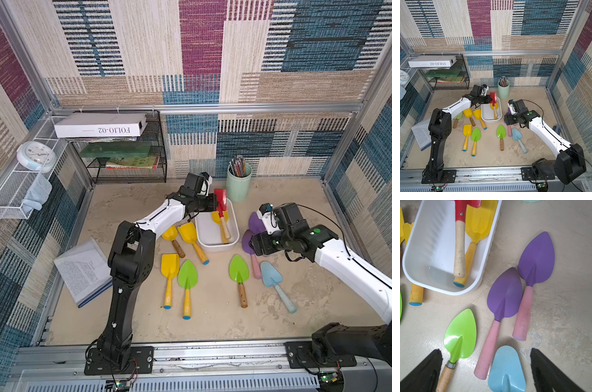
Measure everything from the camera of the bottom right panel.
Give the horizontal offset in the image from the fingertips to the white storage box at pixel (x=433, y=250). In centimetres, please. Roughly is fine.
left by 14 cm
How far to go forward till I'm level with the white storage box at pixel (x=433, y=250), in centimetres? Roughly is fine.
24 cm
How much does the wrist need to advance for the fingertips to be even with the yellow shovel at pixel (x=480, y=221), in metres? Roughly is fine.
0.25 m
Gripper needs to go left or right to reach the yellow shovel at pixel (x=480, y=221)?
left
